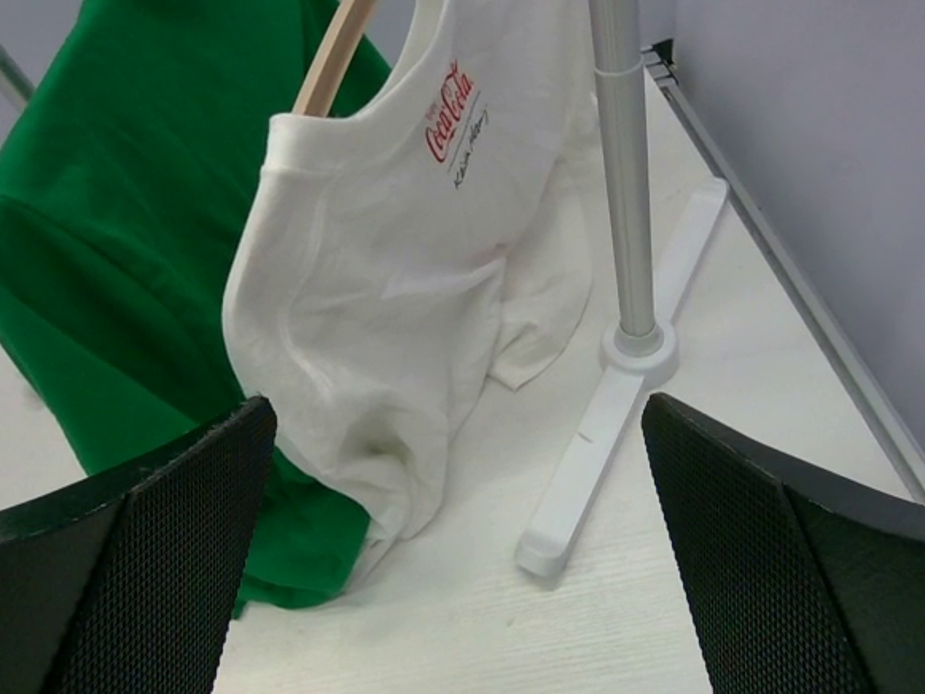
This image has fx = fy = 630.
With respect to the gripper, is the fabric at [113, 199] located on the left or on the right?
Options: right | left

left

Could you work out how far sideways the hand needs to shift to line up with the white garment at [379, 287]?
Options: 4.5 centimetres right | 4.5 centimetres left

4.5 centimetres left

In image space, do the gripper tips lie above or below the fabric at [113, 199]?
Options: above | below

below

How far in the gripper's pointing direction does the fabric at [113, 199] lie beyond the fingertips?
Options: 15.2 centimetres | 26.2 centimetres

15.2 centimetres

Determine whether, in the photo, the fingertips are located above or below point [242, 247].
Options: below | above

below

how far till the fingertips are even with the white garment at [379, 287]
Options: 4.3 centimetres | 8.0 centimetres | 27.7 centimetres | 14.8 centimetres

14.8 centimetres

